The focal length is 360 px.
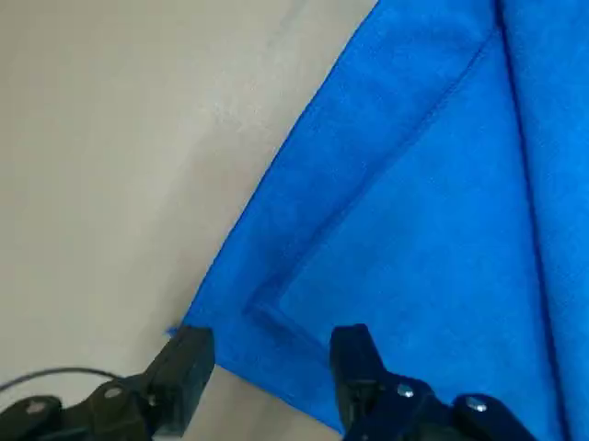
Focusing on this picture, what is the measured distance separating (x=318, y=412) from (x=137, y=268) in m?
0.14

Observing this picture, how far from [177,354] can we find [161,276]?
9.8cm

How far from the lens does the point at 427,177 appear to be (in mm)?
205

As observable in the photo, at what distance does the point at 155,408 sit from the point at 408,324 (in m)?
0.16

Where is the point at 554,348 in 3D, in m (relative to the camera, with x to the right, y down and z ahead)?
(0.164, 0.079, 0.224)

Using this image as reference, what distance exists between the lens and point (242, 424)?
21.9cm

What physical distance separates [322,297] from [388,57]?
14.1cm

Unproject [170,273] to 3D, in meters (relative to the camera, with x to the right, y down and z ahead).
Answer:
(-0.073, 0.028, 0.205)

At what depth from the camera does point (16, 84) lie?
186 mm

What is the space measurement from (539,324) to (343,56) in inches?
7.97

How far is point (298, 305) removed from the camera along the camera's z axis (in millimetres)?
210

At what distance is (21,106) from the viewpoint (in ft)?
0.61

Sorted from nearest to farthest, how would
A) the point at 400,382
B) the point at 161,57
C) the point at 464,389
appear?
the point at 400,382 → the point at 161,57 → the point at 464,389

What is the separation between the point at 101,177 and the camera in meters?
0.20

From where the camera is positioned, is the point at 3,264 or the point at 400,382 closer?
the point at 400,382

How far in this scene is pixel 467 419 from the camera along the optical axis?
0.09 m

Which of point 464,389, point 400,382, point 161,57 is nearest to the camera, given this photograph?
point 400,382

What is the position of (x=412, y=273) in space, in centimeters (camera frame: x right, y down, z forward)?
(6.9, 2.9, 21.1)

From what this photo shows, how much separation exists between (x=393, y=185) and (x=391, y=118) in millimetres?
37

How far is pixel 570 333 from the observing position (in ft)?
0.72

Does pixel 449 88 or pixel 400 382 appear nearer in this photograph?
pixel 400 382

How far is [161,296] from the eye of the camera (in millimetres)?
206

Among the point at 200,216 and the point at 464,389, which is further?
the point at 464,389
